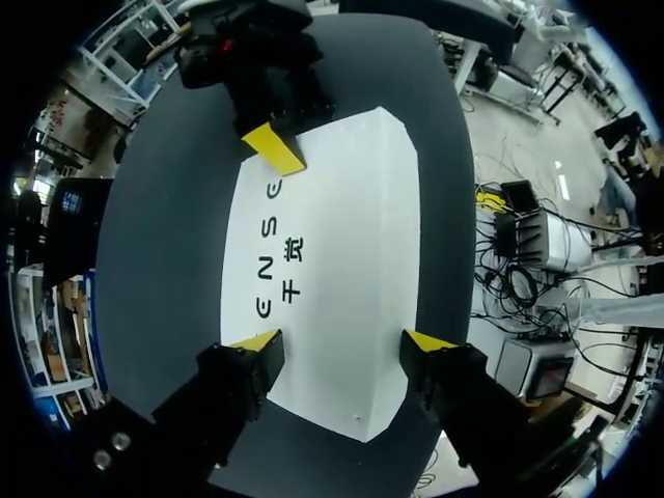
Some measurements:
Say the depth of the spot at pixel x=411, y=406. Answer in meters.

Measured from the camera, the spot at pixel x=411, y=406 is 0.175 meters away.

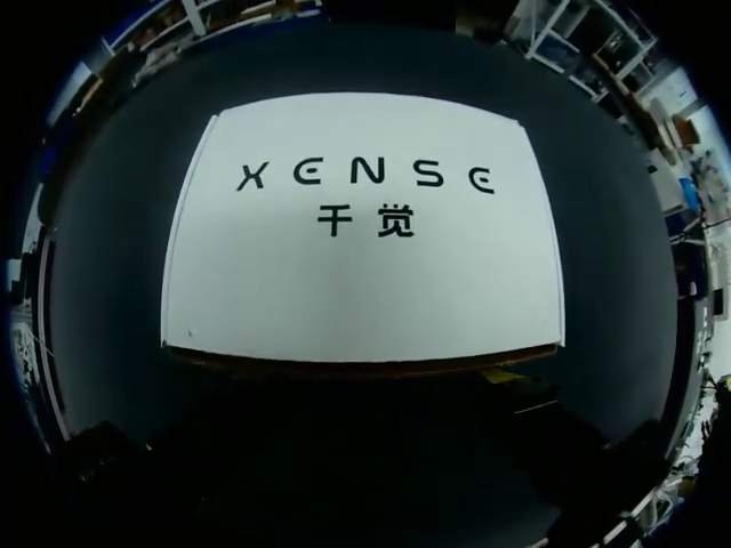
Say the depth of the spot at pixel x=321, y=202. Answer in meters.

Measured from the camera, the spot at pixel x=321, y=202 is 0.099 meters away.

